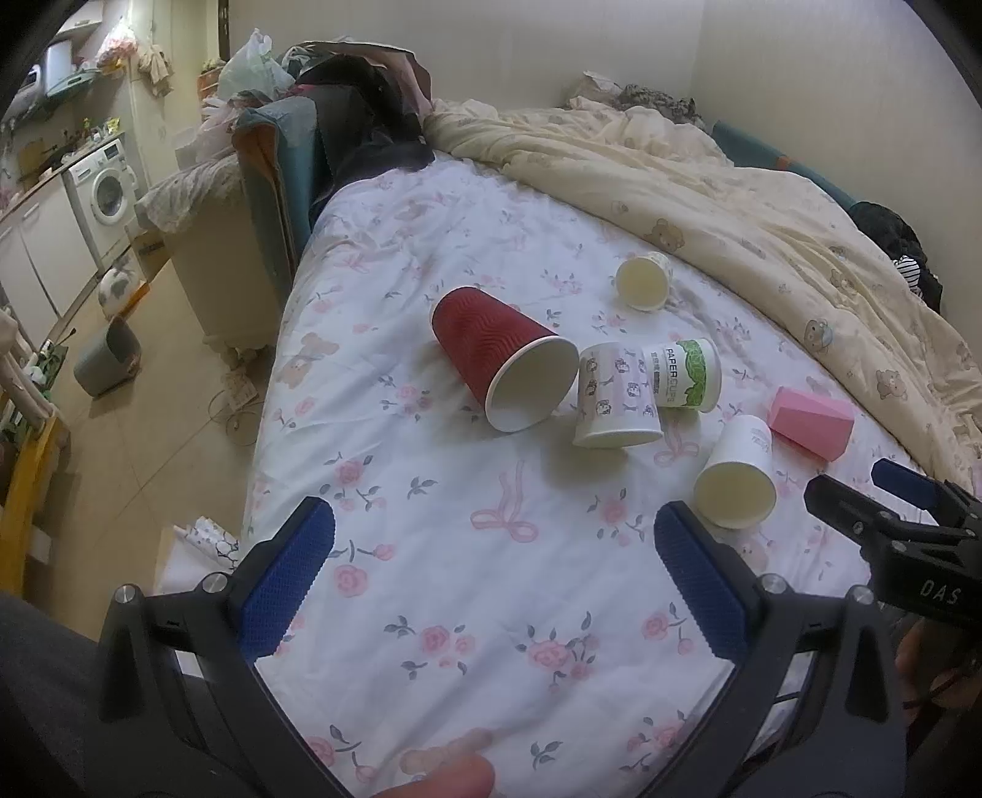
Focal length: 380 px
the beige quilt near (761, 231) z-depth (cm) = 54.7
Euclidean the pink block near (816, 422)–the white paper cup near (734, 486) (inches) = 6.6
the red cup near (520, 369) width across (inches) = 2.9
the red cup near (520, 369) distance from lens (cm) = 27.1
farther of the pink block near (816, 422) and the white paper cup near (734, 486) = pink block
